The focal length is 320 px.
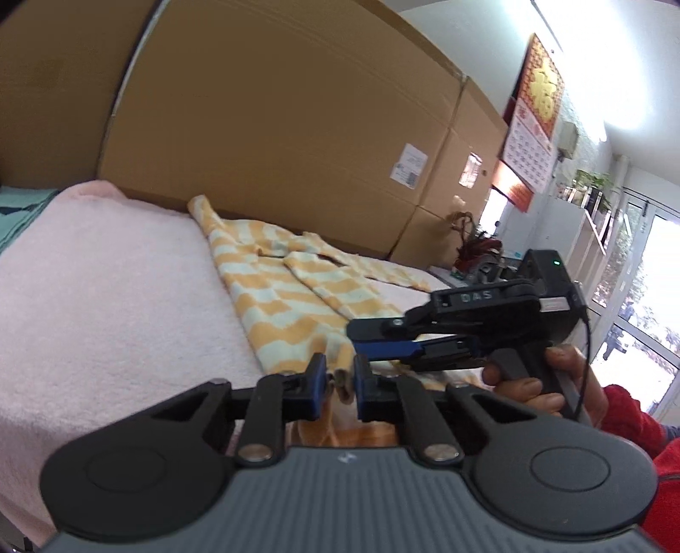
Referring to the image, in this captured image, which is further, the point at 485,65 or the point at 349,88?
the point at 485,65

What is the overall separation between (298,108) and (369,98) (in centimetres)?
14.9

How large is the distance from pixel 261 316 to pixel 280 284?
101mm

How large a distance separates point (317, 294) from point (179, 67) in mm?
415

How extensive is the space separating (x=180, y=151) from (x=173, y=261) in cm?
24.5

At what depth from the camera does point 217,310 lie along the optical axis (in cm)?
25.5

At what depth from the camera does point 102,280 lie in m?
0.209

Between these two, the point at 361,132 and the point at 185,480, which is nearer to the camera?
the point at 185,480

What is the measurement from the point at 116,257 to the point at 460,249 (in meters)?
0.821

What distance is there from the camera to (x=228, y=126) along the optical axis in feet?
1.485

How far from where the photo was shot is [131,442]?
53 millimetres

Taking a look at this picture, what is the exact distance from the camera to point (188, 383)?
6.49 inches

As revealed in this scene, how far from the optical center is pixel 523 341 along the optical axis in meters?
0.214

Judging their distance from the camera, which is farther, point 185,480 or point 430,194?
point 430,194

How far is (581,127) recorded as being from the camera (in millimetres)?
1157

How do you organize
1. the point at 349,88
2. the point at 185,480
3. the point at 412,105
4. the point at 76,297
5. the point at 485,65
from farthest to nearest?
the point at 485,65, the point at 412,105, the point at 349,88, the point at 76,297, the point at 185,480

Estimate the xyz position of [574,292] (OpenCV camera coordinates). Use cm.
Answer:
(17.4, 0.7, 20.0)

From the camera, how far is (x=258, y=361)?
0.705 feet

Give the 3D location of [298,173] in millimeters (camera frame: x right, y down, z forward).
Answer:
(-93, -205, 562)

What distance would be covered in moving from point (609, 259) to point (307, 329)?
7.989 ft

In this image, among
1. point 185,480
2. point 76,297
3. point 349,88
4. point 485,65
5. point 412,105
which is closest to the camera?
point 185,480

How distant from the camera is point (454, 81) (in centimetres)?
63.2

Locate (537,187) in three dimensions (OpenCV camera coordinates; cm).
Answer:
(74.5, -37.9, 105.6)
